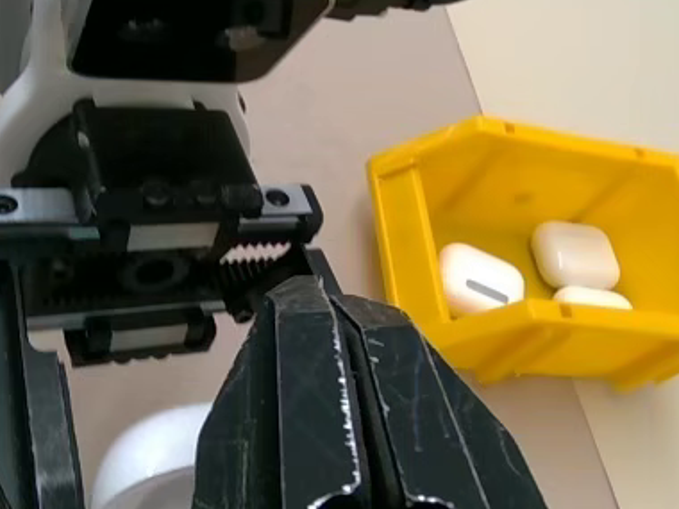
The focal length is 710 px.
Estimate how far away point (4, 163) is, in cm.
16.0
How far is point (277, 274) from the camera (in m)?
0.16
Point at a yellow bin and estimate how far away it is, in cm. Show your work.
Location: (477, 181)
Endpoints: (561, 376), (573, 137)
Apparent size = √((573 - 561)² + (376 - 137)²) = 239 px
True size ≈ 12.6 cm
Distance = focal length × true size / apparent size = 710 × 12.6 / 239 = 37.4 cm
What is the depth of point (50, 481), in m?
0.11
